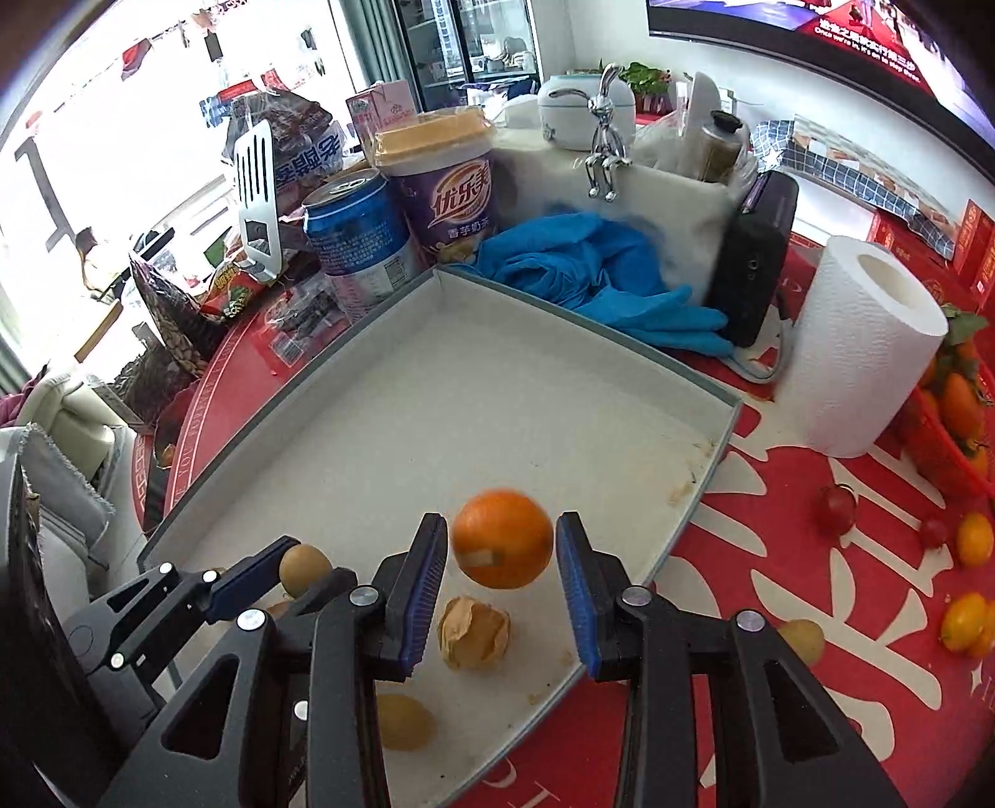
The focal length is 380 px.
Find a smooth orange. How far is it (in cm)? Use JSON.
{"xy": [502, 538], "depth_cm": 12.8}
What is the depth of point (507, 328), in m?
0.232
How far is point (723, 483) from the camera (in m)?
0.165
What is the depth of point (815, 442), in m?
0.160
